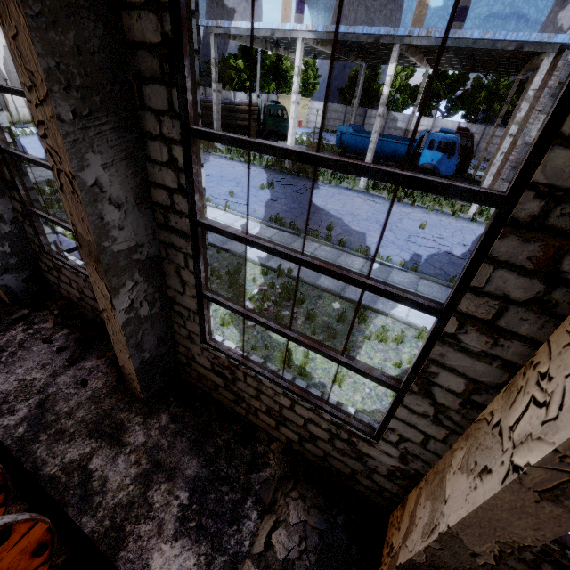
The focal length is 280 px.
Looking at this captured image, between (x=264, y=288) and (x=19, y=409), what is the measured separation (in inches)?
234

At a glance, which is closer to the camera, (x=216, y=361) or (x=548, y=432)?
(x=548, y=432)

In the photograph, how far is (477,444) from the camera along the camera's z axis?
2434mm

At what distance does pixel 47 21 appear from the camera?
2.18 m

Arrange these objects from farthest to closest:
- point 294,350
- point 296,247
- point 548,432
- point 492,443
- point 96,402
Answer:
point 296,247 → point 294,350 → point 96,402 → point 492,443 → point 548,432

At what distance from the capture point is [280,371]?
14.1ft

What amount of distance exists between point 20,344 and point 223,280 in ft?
16.2

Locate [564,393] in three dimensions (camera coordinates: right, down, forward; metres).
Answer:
(1.64, 0.63, 1.67)

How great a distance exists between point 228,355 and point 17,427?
357 centimetres

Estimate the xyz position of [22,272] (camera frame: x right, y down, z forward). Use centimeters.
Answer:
(-589, -29, 640)

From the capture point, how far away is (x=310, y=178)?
2017 centimetres

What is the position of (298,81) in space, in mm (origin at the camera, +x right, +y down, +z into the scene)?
(917, -13523, 18938)

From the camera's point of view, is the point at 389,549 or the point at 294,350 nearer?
the point at 389,549

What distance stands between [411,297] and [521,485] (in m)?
1.39

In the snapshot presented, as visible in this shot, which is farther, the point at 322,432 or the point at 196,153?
the point at 322,432

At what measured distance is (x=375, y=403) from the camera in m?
6.06

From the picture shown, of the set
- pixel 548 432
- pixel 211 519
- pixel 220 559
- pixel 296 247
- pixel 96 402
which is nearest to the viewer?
pixel 548 432

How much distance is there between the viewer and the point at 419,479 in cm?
345

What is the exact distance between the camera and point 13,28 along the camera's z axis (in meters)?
2.18

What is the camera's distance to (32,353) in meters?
5.57

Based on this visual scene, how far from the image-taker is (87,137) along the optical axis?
269 centimetres

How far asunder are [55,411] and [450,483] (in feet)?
18.8

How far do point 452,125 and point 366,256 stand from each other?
36.5m
